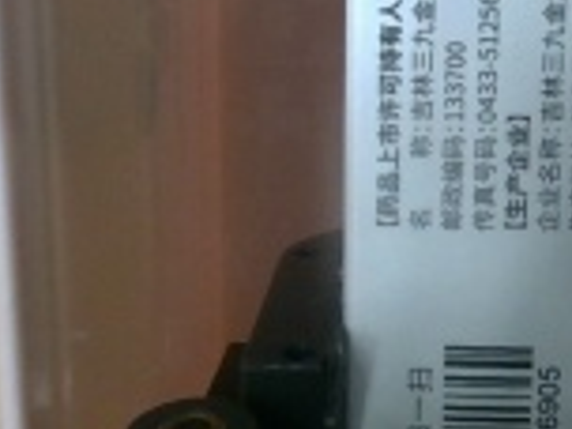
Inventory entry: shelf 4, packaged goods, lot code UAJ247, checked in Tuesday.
Report the point-to-point distance between the carton at x=506, y=95 and the surface at x=370, y=238.
Roughly 1.9 centimeters
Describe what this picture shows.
A blurry close-up shows a white package with sideways Chinese print and a barcode next to a black mechanical part, against a brownish-orange background.
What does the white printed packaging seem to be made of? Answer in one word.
Cardboard
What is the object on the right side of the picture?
It is a white medicine box with Chinese text and a barcode printed on it.
So how far away from us is the carton at x=506, y=95 in this picture?
Roughly 7.9 centimeters
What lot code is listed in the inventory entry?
Lot code UAJ247
